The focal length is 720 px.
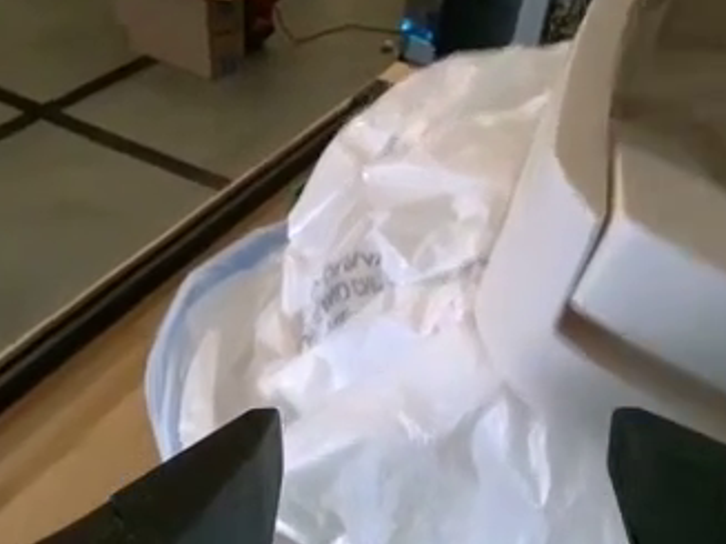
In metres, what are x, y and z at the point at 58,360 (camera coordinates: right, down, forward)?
(-0.212, 0.062, 0.502)

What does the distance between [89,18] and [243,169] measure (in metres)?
1.29

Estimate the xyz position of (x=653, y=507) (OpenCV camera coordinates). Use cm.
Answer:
(3.7, 3.0, 8.9)

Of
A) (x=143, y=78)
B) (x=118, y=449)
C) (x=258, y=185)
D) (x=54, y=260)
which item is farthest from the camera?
(x=143, y=78)

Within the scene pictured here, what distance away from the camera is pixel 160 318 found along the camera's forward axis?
1.792 ft

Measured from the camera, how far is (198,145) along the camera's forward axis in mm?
2339

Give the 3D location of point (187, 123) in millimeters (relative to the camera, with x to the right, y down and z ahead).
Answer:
(-585, -494, 2448)

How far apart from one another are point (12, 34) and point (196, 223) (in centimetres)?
266.5

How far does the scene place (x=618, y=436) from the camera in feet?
0.33

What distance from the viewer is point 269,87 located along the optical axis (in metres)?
2.70

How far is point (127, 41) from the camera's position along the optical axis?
2.88 m

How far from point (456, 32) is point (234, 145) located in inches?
35.79

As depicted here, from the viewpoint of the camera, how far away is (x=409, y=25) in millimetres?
2789

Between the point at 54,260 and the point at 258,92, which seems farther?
the point at 258,92

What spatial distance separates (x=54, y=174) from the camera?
7.002ft

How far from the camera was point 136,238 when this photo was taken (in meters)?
1.93

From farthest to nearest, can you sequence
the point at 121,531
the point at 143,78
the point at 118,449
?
the point at 143,78
the point at 118,449
the point at 121,531

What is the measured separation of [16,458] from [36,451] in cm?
1.2

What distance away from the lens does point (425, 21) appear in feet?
8.94

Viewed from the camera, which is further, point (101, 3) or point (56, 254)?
point (101, 3)

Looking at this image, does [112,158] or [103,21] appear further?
[103,21]

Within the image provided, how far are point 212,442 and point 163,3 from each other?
2.79m

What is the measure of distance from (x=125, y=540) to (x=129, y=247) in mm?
1924
